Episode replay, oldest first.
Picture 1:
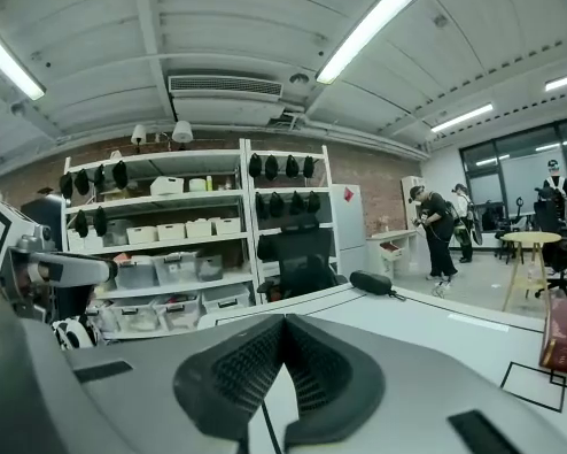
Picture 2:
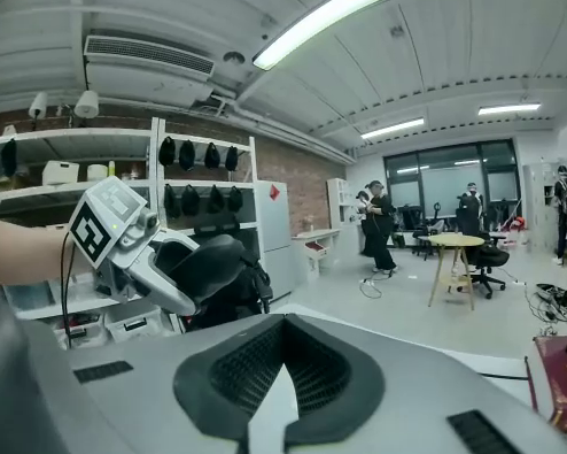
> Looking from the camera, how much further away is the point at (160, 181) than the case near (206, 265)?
1.04 m
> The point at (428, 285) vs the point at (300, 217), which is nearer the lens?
the point at (428, 285)
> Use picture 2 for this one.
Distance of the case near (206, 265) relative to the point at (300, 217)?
3.30 m
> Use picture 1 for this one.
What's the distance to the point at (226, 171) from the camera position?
2.22 m
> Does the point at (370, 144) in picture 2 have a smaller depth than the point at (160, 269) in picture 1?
no
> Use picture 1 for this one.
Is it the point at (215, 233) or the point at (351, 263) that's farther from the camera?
the point at (351, 263)
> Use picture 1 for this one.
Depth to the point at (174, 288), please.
1.42 m
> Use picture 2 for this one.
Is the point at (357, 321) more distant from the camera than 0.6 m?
yes
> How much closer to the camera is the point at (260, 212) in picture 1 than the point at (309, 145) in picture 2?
1.66 m
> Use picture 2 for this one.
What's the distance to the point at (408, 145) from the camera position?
3.71 m
